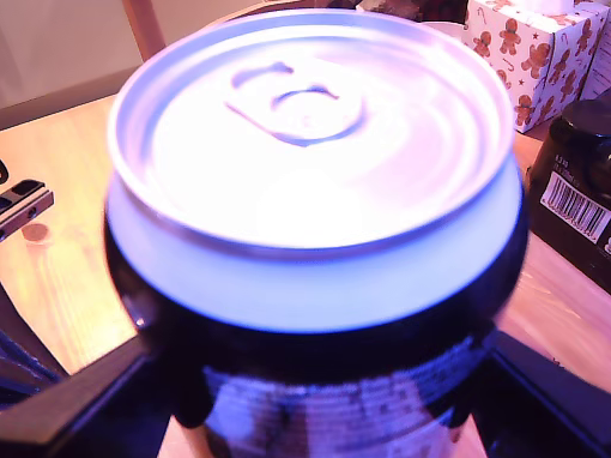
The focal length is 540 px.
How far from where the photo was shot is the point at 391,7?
2.516 ft

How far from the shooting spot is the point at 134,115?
0.074m

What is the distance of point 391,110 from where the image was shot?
0.072 m

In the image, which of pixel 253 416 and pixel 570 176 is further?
pixel 570 176

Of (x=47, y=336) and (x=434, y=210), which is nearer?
(x=434, y=210)

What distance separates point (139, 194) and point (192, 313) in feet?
0.050

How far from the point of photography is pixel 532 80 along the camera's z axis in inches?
22.49

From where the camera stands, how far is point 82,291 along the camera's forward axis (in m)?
0.491

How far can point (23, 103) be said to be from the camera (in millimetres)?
1803

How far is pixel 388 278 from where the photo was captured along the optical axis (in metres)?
0.061

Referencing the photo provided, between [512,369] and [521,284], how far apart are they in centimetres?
40.0

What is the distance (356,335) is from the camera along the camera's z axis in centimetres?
6.3

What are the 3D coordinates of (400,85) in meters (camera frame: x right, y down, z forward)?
(0.013, -0.020, 0.076)

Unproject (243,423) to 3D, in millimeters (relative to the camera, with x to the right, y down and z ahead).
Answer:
(-9, 28, 78)

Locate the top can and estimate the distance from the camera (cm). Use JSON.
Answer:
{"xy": [310, 163], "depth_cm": 6.6}

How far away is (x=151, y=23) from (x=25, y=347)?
59.0cm
